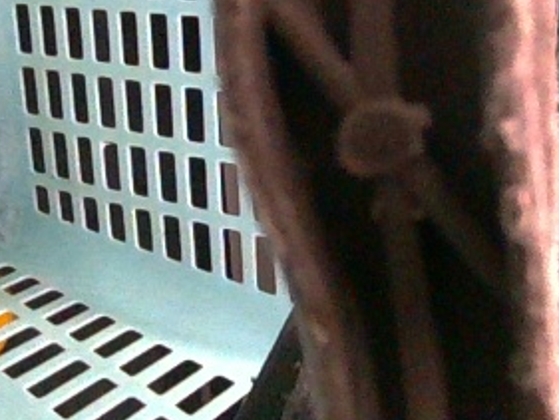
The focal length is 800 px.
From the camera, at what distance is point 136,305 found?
33.1cm

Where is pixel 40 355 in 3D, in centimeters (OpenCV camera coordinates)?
(-9.1, 5.5, 31.2)

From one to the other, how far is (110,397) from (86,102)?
0.381 ft

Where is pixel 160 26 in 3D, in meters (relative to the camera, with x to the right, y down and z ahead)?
(-0.045, -0.069, 0.297)

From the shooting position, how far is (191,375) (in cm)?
30.5

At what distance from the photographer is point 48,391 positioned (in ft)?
0.967

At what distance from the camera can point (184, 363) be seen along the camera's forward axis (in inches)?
12.19

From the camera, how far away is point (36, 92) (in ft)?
1.115

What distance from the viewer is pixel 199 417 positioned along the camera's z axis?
0.281m

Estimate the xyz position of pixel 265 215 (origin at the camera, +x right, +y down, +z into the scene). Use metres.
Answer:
(-0.001, 0.001, 0.082)

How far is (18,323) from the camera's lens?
0.328m

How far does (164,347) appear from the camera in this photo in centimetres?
31.7

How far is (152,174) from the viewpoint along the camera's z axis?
30.6 cm
